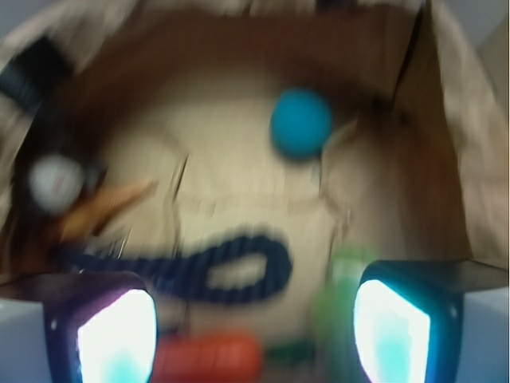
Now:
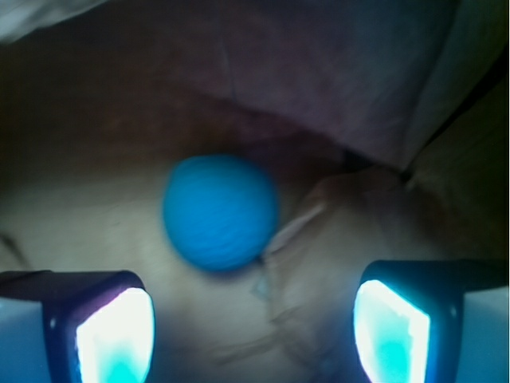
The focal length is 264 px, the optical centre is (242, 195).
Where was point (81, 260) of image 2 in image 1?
[219, 148]
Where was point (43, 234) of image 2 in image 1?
[196, 133]
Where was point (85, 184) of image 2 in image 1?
[219, 107]
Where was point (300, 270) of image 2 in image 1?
[338, 163]
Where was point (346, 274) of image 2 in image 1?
[364, 167]
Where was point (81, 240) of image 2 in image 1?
[218, 137]
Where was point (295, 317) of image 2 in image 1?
[333, 186]
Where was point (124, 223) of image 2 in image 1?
[241, 130]
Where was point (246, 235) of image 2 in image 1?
[315, 134]
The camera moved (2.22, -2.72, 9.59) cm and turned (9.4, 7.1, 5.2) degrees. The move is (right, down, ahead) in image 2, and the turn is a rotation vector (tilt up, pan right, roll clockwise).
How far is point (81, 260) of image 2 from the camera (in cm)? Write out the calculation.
In image 1: (219, 148)
Lens distortion: too large to triangulate
Depth by eye ≈ 10.7 cm
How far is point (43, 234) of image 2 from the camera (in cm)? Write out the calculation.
In image 1: (196, 133)
Lens distortion: too large to triangulate
Depth by eye ≈ 10.9 cm
